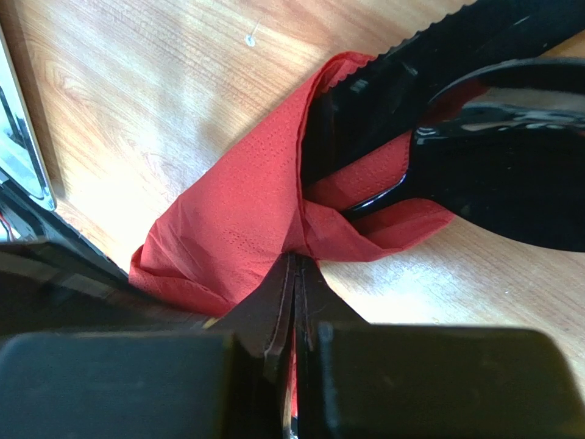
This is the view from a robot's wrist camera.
the black spoon located at (551, 155) depth from viewpoint:
7 cm.
pixel (489, 246)-pixel (72, 22) closer to camera:
Pixel (489, 246).
spatial distance the serrated black knife located at (468, 41) to pixel (363, 253):
6 cm.
the red paper napkin located at (230, 228) z distance from camera:
15 cm.
the serrated black knife located at (468, 41) distance from viewpoint:
7 cm.
pixel (284, 92) depth from viewpoint:
11 cm.
